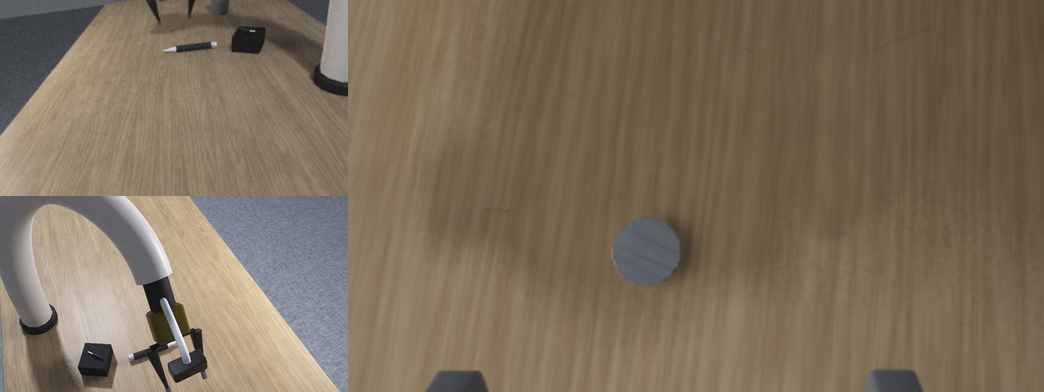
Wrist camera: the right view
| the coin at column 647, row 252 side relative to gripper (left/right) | left |
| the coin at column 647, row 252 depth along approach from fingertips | 45 mm |
